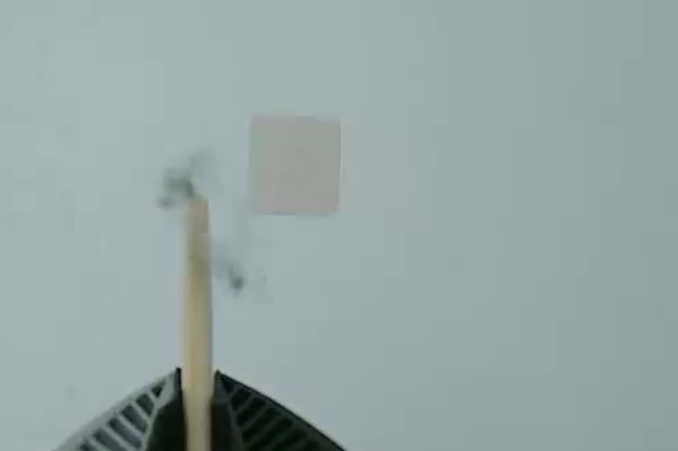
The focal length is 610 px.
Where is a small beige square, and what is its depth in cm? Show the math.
Pixel: (293, 148)
Opposite edges: (294, 117), (294, 213)
Apparent size = 213 - 117 = 96 px
Real size ~ 5.4 cm
Depth = focal length * real size / apparent size = 610 * 5.4 / 96 = 34.3 cm
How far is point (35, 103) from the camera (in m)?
0.309
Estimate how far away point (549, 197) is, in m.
0.390
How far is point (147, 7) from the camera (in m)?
0.322
